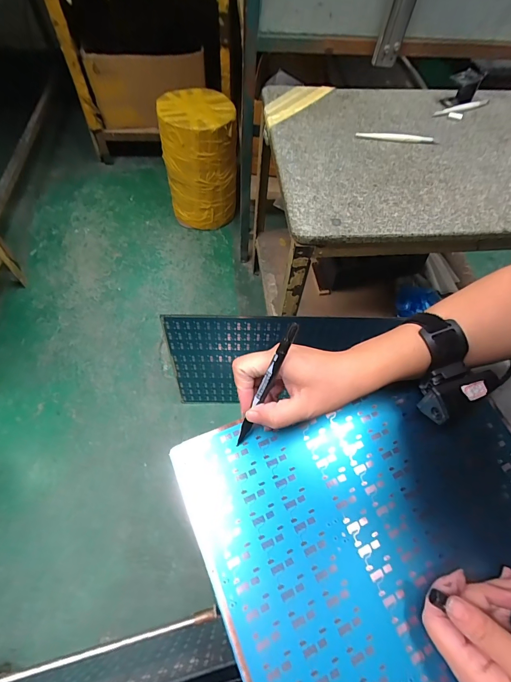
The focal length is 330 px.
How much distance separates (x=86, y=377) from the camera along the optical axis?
0.86m

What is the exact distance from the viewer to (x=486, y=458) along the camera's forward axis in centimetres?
32.8

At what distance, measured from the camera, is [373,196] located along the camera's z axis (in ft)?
1.61

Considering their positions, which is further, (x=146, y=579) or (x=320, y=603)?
(x=146, y=579)

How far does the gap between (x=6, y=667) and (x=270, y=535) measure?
69.0cm

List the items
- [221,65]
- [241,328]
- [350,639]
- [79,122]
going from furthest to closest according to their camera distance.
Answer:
[79,122], [221,65], [241,328], [350,639]

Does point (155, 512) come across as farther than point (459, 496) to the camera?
Yes

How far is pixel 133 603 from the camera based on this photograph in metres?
0.64

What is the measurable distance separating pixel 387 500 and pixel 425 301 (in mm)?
567

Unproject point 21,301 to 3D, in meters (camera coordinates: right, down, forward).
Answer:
(-0.673, -0.114, 0.952)

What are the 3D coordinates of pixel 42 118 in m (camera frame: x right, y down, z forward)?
(-0.799, -0.835, 1.241)

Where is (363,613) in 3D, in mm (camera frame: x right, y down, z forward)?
(88, 221, 269)

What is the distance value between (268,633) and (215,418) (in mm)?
591

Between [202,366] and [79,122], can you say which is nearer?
[202,366]

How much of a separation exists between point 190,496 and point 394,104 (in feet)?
2.48

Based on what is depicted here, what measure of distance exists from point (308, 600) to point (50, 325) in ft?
3.07

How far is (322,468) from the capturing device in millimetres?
315

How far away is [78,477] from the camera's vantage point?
750mm

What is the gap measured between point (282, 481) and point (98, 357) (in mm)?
742

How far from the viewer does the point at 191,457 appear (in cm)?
31.0

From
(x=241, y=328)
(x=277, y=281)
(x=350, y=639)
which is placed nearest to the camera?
(x=350, y=639)

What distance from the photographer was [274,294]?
2.739 ft

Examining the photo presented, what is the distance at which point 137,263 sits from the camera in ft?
3.46
